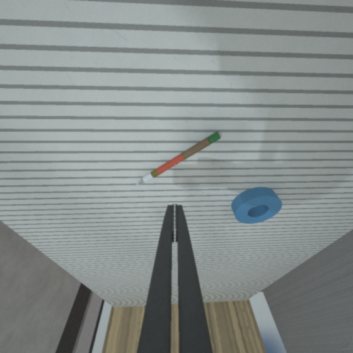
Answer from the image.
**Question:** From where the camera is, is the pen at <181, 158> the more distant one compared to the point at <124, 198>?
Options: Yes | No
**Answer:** No

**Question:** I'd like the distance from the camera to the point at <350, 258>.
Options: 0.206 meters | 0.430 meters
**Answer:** 0.430 meters

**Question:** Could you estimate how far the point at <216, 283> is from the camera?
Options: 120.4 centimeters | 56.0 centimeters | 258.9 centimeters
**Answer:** 56.0 centimeters

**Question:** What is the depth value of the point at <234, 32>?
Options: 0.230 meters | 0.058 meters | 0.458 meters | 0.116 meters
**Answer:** 0.116 meters

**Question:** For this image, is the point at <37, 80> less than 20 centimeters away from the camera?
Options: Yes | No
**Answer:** Yes

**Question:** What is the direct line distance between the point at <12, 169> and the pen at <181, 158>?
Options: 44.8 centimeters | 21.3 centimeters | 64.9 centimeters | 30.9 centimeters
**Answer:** 21.3 centimeters

